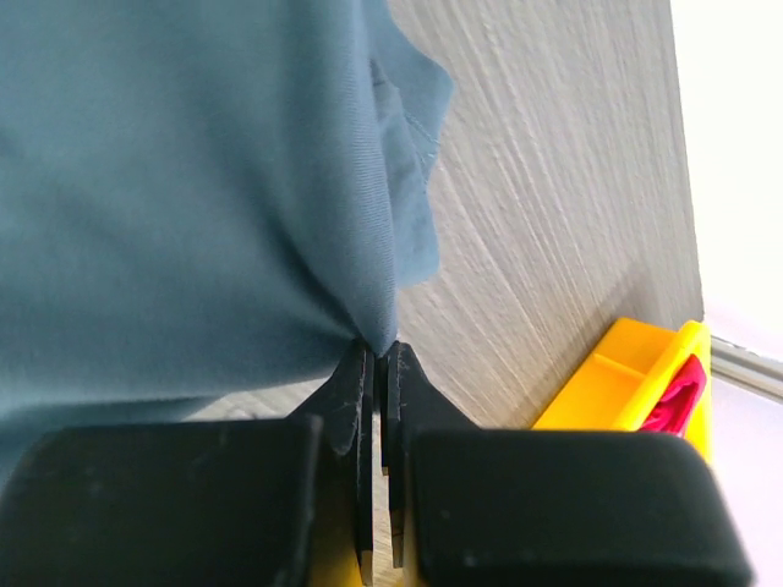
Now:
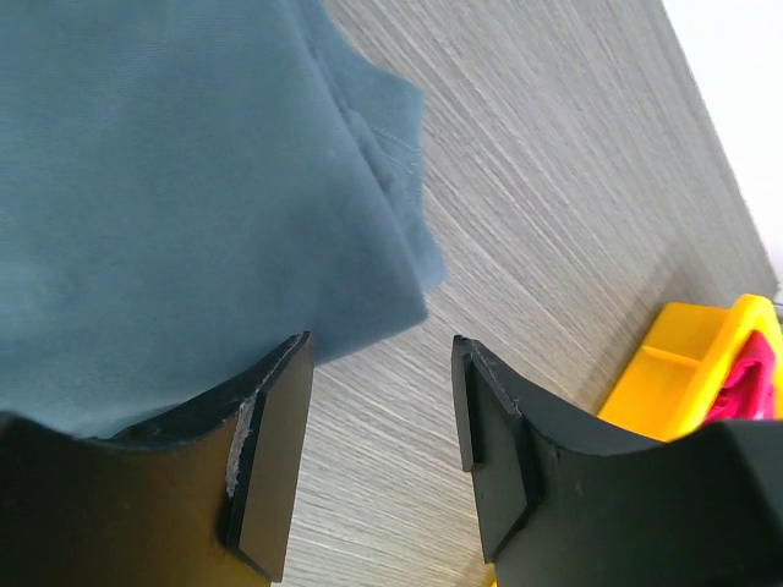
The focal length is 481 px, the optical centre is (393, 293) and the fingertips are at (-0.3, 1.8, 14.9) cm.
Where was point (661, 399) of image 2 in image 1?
[604, 404]
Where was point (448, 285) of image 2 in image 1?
[445, 271]
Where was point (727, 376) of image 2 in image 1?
[665, 391]
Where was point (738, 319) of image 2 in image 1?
[681, 342]
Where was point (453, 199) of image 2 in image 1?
[467, 188]
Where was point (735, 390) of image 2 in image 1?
[668, 405]
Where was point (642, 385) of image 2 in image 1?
[589, 390]
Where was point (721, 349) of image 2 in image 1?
[664, 366]
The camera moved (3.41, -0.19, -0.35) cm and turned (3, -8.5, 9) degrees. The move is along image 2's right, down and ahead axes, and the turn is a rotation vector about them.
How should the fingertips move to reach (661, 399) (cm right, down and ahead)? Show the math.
Same point in image 1: (604, 404)
Lens distortion: small
Without the rotation = (604, 404) rotated by (-3, 8.5, -9) degrees = (718, 398)
Shift in x = 718 − 661 = 57 px
Pixels from centre = 718 − 393 = 325 px
Depth = (focal length × move right − pixels from centre × move ahead) / shift = (481 × 3.41 − 325 × (-0.35)) / 57 = (1640.21 − (-113.75)) / 57 = 1753.96 / 57 = 30.8 cm
Right of the camera ≈ 17.4 cm
Down from the camera ≈ 6.9 cm
From the fingertips = (right, down, depth) − fingertips = (17.4, 6.9, 30.8) − (-0.3, 1.8, 14.9) = (17.7, 5.1, 15.9) cm
Between the fingers? no
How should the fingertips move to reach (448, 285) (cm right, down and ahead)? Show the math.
Same point in image 1: (445, 271)
Lens distortion: small
Without the rotation = (445, 271) rotated by (-3, 8.5, -9) degrees = (516, 282)
Shift in x = 516 − 448 = 68 px
Pixels from centre = 516 − 393 = 123 px
Depth = (focal length × move right − pixels from centre × move ahead) / shift = (481 × 3.41 − 123 × (-0.35)) / 68 = (1640.21 − (-43.05)) / 68 = 1683.26 / 68 = 24.8 cm
Right of the camera = (x − centre x) × depth / focal length = (448 − 393) × 24.8 / 481 = 2.8 cm
Down from the camera = (y − centre y) × depth / focal length = (285 − 293) × 24.8 / 481 = -0.4 cm
From the fingertips = (right, down, depth) − fingertips = (2.8, -0.4, 24.8) − (-0.3, 1.8, 14.9) = (3.1, -2.2, 9.9) cm
Between the fingers? no
